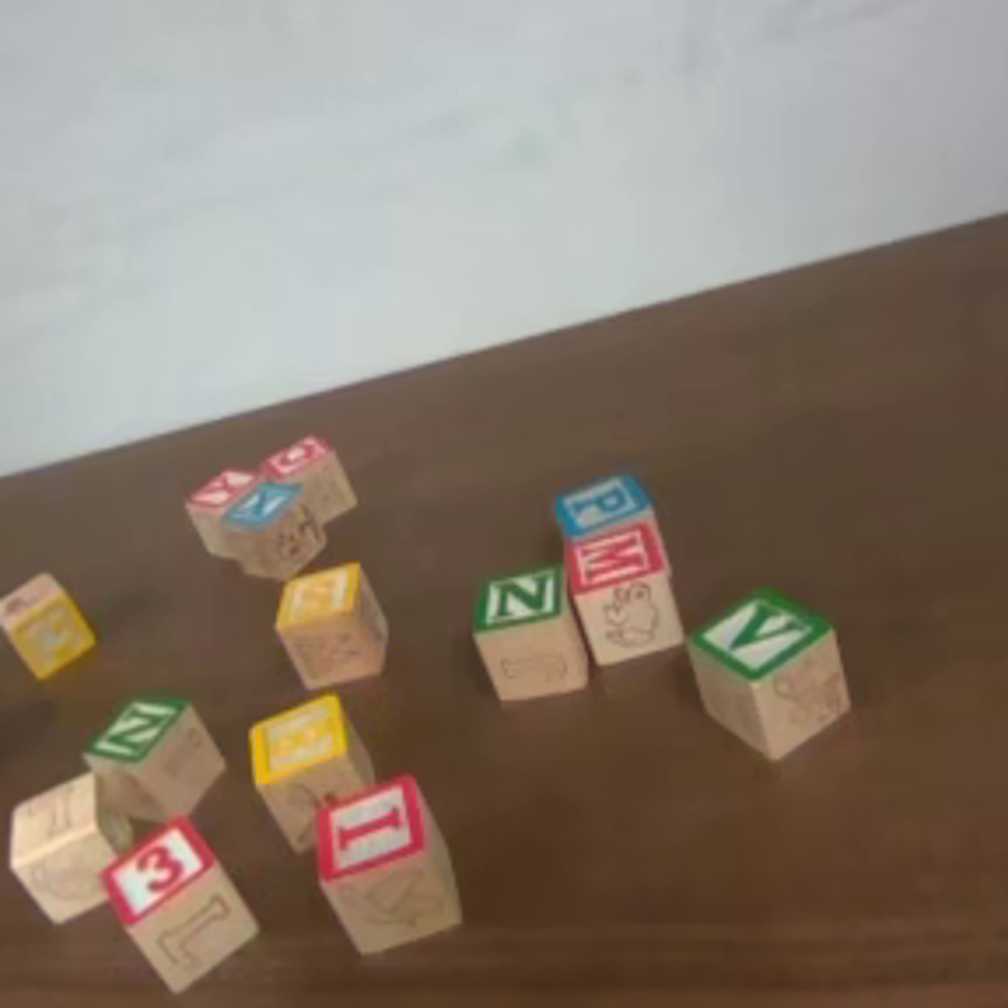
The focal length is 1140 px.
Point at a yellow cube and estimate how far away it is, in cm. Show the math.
Position in the image: (43, 617)
Opposite edges: (20, 590), (69, 663)
Span in the image = √((69 − 20)² + (663 − 590)²) = 88 px
Actual span ≈ 3.9 cm
Distance from the camera = focal length × actual span / span in the image = 1140 × 3.9 / 88 = 50.5 cm
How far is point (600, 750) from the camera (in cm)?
34.4
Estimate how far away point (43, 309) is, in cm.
68.0
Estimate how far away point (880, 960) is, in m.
0.257
